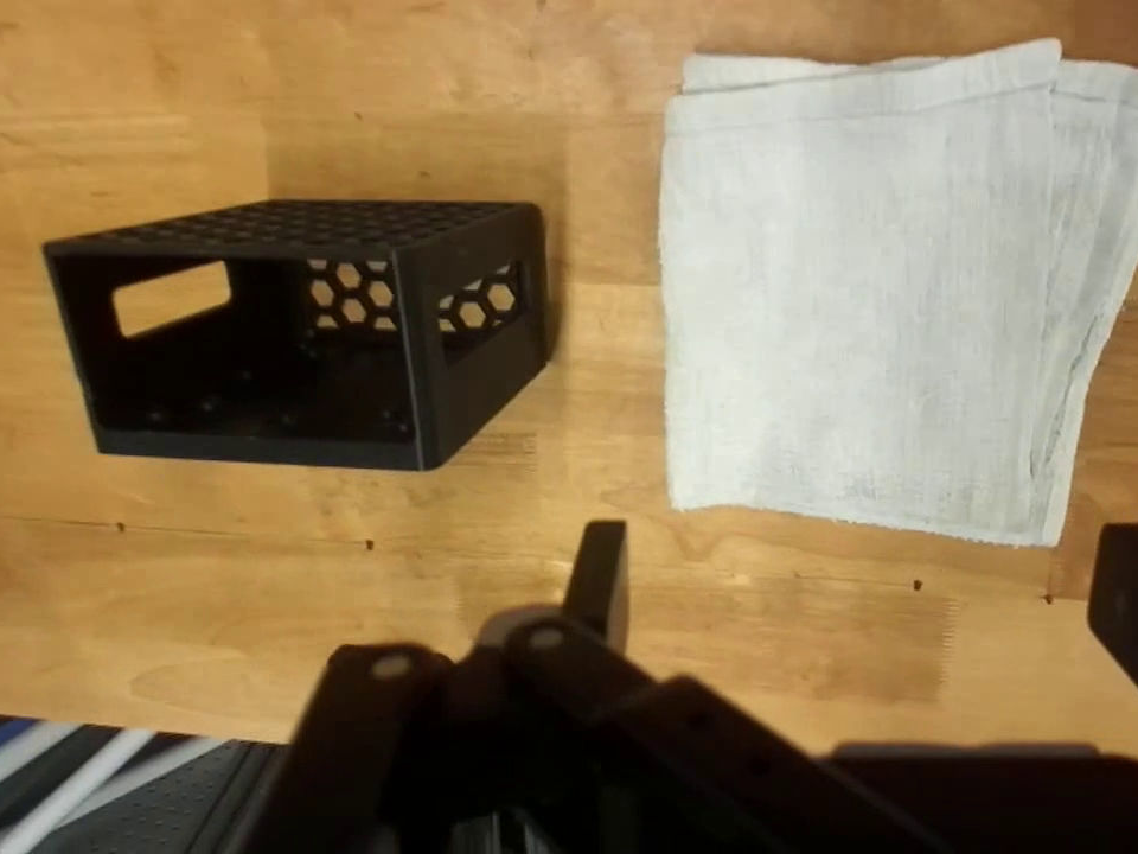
> Would pulling the box at column 293, row 343 to the left bring it closer to the centre of the photo?
no
> To approach the towel at column 862, row 295, should a gripper at the image's centre head left or right in the picture?
right
